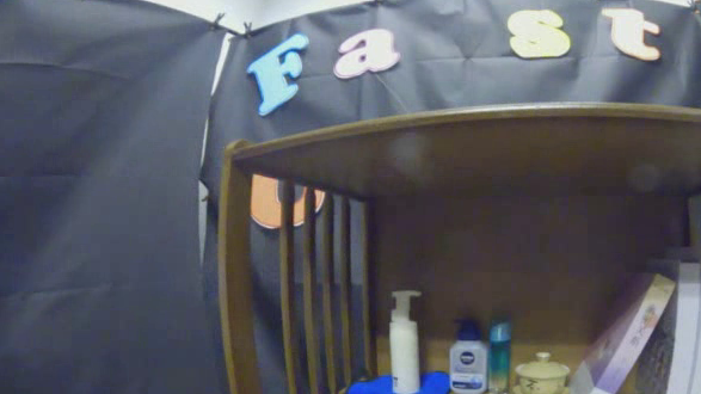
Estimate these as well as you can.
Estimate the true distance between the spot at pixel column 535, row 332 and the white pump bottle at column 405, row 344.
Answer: ~210 mm
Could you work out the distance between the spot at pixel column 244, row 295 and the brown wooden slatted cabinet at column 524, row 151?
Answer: ~337 mm
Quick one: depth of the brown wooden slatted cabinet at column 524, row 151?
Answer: ~359 mm
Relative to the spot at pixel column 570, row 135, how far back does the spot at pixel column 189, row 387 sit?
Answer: ~708 mm
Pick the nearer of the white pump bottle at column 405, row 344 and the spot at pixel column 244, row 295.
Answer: The spot at pixel column 244, row 295
